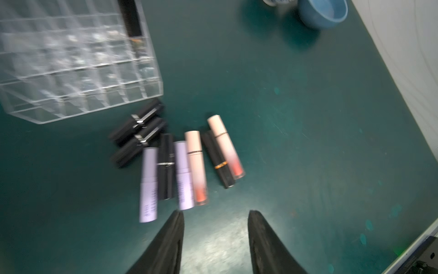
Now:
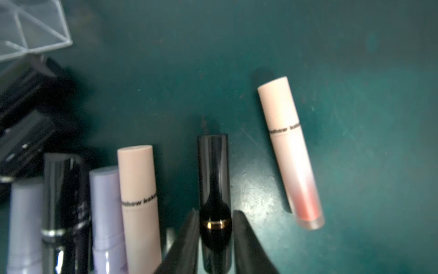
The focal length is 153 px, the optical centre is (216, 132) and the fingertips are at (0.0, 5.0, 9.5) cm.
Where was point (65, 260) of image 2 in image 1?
[168, 177]
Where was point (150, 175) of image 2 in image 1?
[199, 142]
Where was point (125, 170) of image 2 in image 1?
[190, 139]
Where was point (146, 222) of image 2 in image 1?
[200, 160]
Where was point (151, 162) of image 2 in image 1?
[199, 137]
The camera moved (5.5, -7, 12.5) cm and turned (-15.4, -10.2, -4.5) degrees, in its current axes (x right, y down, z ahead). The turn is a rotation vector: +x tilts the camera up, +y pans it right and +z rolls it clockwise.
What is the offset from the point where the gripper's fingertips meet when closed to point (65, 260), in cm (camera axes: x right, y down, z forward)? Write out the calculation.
Same point in image 1: (168, 177)
Lens distortion: small
With the camera's turn undone = (168, 177) rotated by (15.4, 10.2, 4.5) degrees = (196, 131)
Shift in x = 196 − 65 = 131 px
Pixels from centre = 196 − 216 = -20 px
Depth = (focal length × move right − pixels from centre × move ahead) ÷ shift = (153 × 5.5 − (-20) × 12.5) ÷ 131 = (841.5 − (-250)) ÷ 131 = 1091.5 ÷ 131 = 8.3 cm
Right of the camera ≈ -8.2 cm
Down from the camera ≈ 6.5 cm
From the fingertips = (right, down, depth) − fingertips = (-8.2, 6.5, 8.3) − (0.0, 5.0, 9.5) = (-8.2, 1.5, -1.2) cm
Would closing now pinch that exact spot? no
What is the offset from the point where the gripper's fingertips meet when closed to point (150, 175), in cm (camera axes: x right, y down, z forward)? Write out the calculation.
Same point in image 1: (199, 142)
Lens distortion: small
With the camera's turn undone = (199, 142) rotated by (15.4, 10.2, 4.5) degrees = (227, 100)
Shift in x = 227 − 150 = 77 px
Pixels from centre = 227 − 216 = 11 px
Depth = (focal length × move right − pixels from centre × move ahead) ÷ shift = (153 × 5.5 − 11 × 12.5) ÷ 77 = (841.5 − 137.5) ÷ 77 = 704 ÷ 77 = 9.1 cm
Right of the camera ≈ -3.9 cm
Down from the camera ≈ 2.4 cm
From the fingertips = (right, down, depth) − fingertips = (-3.9, 2.4, 9.1) − (0.0, 5.0, 9.5) = (-3.9, -2.6, -0.4) cm
Would closing now pinch that exact spot? no
